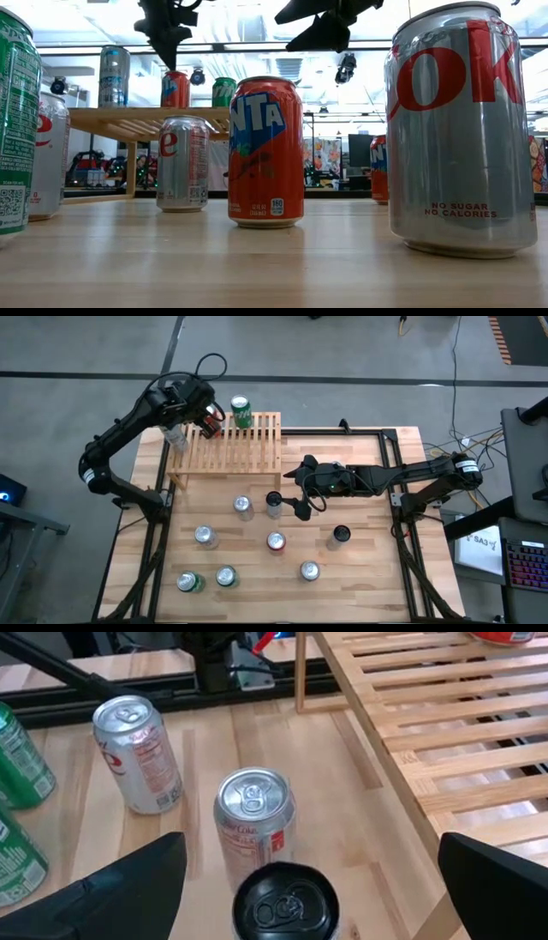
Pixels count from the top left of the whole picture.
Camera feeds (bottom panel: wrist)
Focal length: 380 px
I'm trying to tell which is farther from the camera, the spot at x=253, y=852 or the black-topped can at x=284, y=923.
Options: the spot at x=253, y=852 | the black-topped can at x=284, y=923
the spot at x=253, y=852

The spot at x=419, y=697 is it farther from camera than the spot at x=76, y=903?
Options: Yes | No
Yes

For this photo, is the spot at x=338, y=706 or the spot at x=170, y=841 closer to the camera?
Options: the spot at x=338, y=706 | the spot at x=170, y=841
the spot at x=170, y=841

I'm wondering how far the spot at x=79, y=826 is from the black-topped can at x=284, y=923.
Options: 12.7 inches | 6.3 inches
12.7 inches

